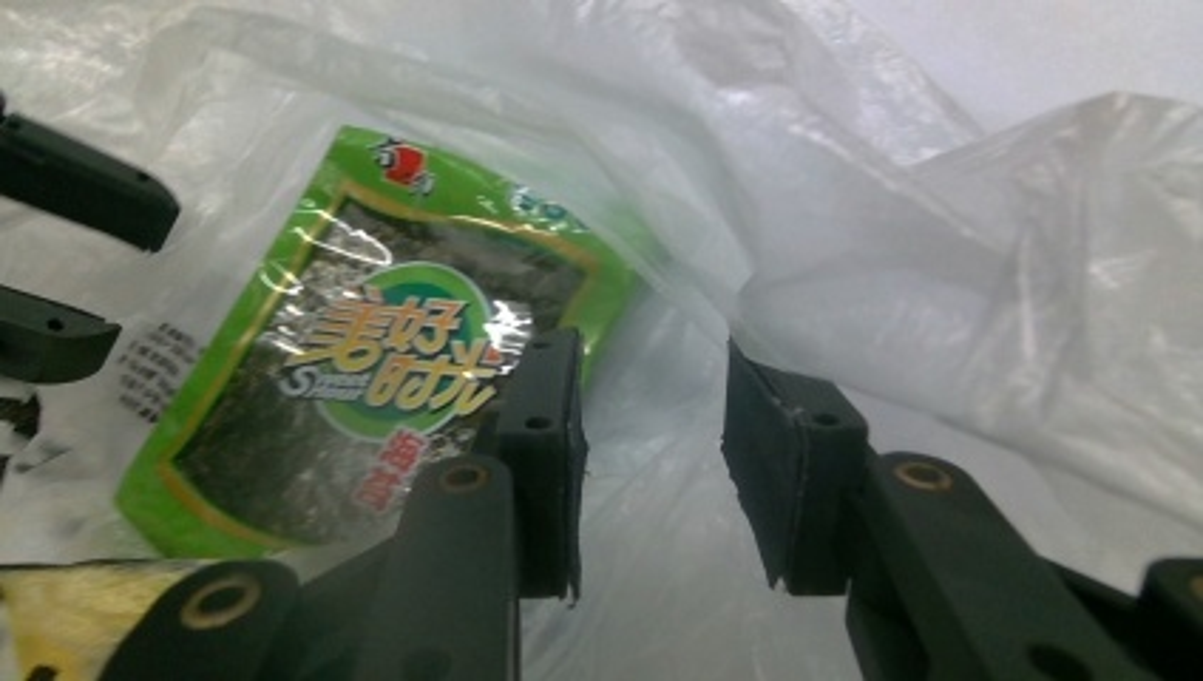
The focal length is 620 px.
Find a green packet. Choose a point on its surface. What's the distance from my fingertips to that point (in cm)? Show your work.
Where the fingertips would meet: pixel (649, 376), depth ≈ 11.2 cm
Green packet: pixel (427, 262), depth ≈ 17.1 cm
Ahead = object depth - fingertip depth = 17.1 - 11.2 = 5.9 cm
Right of the fingertips ≈ -5.7 cm
Down from the fingertips ≈ -2.8 cm
Straight-line distance = sqrt(ahead^2 + right^2 + down^2) = sqrt(5.9^2 + (-5.7)^2 + (-2.8)^2) = 8.7 cm
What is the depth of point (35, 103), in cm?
23.3
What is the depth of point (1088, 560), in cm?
11.6
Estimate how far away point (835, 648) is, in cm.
14.2
